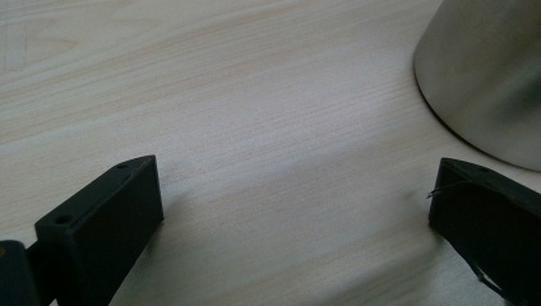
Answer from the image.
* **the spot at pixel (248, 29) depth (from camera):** 137 mm
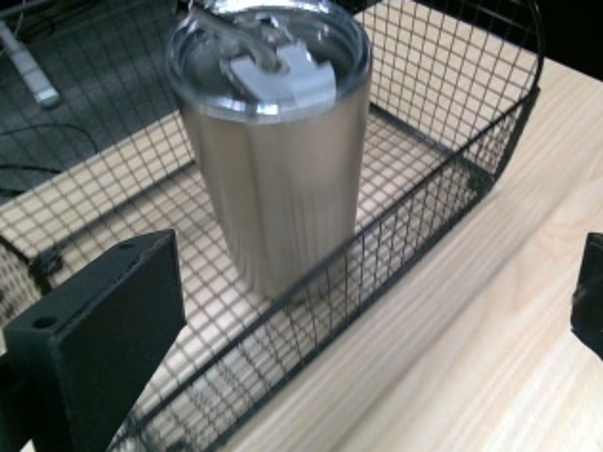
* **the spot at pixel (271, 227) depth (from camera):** 214 mm
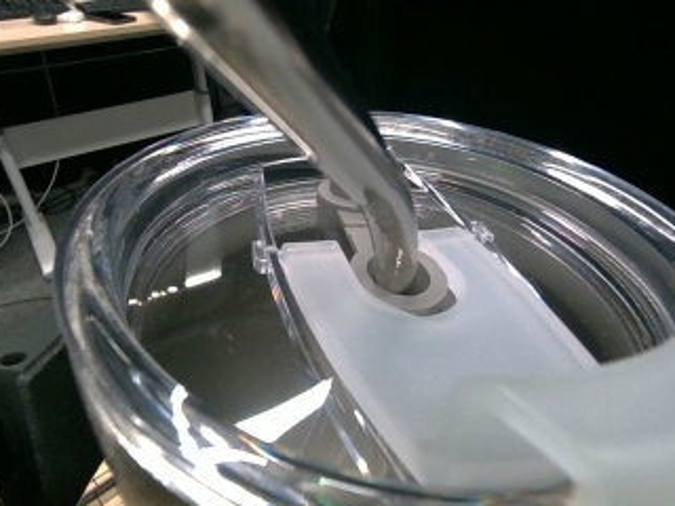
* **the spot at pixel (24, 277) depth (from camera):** 1529 mm
